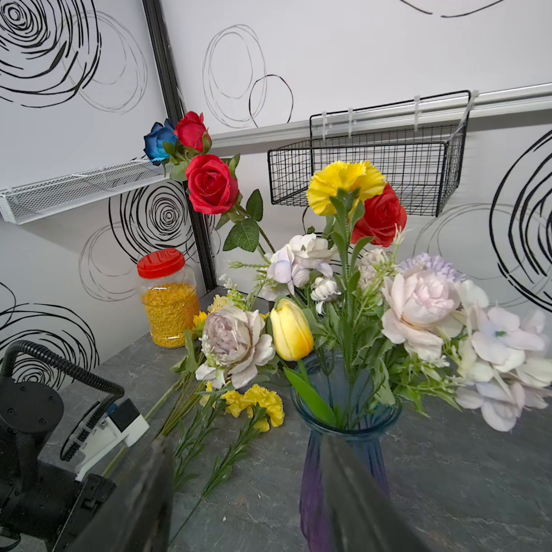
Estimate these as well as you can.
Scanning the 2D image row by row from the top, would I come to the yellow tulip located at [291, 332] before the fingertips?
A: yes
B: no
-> A: yes
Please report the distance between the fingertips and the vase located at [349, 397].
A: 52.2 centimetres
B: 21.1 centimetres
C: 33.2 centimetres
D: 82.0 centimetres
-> B: 21.1 centimetres
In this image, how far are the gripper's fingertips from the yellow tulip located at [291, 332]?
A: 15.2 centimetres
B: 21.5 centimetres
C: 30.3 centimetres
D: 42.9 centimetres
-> A: 15.2 centimetres
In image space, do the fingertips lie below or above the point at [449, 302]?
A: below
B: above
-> A: below
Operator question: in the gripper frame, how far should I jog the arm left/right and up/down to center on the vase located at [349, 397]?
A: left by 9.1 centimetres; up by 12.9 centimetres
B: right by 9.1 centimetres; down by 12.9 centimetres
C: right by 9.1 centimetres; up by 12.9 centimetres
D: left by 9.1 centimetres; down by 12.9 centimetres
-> B: right by 9.1 centimetres; down by 12.9 centimetres
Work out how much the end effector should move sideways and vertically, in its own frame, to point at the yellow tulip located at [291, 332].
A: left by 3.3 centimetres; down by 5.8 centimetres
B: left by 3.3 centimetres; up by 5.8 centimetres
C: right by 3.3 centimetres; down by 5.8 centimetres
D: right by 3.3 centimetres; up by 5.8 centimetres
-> C: right by 3.3 centimetres; down by 5.8 centimetres
